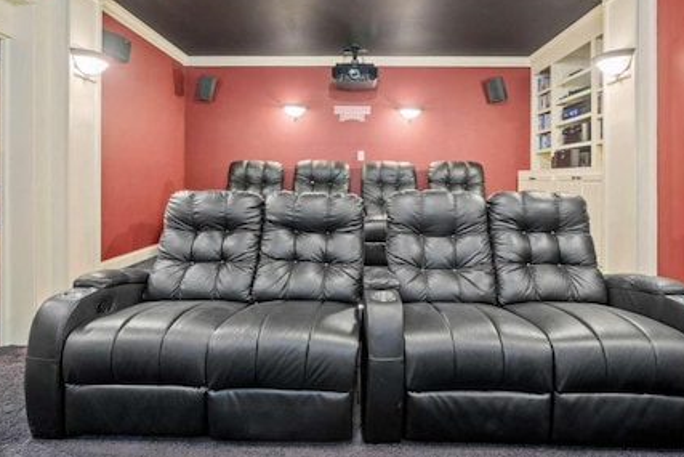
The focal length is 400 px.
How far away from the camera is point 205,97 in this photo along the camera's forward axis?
4848 mm

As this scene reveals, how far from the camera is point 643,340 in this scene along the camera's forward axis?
150 cm

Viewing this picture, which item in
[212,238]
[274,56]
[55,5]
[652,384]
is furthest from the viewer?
[274,56]

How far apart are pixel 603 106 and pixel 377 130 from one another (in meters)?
2.52

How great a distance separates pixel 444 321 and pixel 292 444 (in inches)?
30.7

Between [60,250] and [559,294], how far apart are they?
3.11 m

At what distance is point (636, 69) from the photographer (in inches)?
103

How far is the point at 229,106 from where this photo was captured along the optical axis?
16.5ft

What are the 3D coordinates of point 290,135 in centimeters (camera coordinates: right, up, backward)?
(-64, 121, -502)

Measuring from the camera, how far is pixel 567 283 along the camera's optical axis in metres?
2.00

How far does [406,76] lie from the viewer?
15.8 feet

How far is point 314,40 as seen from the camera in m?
4.18

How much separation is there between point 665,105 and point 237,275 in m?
2.93

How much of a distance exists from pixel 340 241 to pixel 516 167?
364 centimetres

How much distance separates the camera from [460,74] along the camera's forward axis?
4.78m

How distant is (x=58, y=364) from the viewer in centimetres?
166

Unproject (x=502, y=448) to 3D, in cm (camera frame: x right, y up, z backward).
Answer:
(64, -86, -162)

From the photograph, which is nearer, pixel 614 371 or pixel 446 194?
pixel 614 371

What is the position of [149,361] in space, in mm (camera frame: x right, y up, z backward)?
(-734, -501, -1621)

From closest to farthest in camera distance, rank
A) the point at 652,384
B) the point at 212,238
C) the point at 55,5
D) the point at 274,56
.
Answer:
the point at 652,384 < the point at 212,238 < the point at 55,5 < the point at 274,56

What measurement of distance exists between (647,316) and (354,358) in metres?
1.32

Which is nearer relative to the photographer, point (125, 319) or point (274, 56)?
point (125, 319)

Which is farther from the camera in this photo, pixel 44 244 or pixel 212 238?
pixel 44 244
